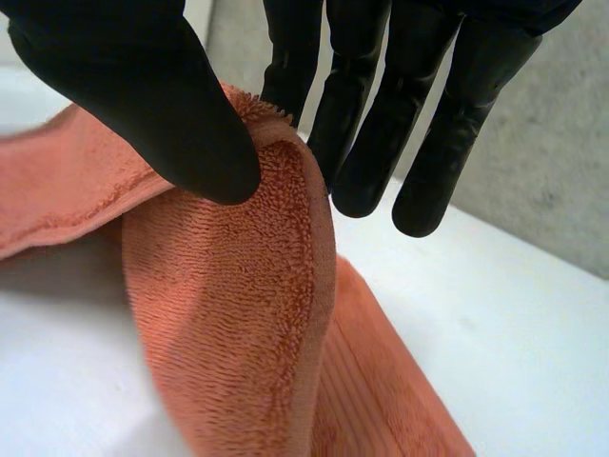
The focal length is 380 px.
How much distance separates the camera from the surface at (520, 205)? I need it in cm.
58 cm
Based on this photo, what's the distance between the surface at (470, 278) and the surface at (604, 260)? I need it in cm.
26 cm
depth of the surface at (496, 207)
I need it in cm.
60 cm
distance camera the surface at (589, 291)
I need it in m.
0.49 m
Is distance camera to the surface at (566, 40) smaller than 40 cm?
Nope
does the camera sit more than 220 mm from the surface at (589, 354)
Yep
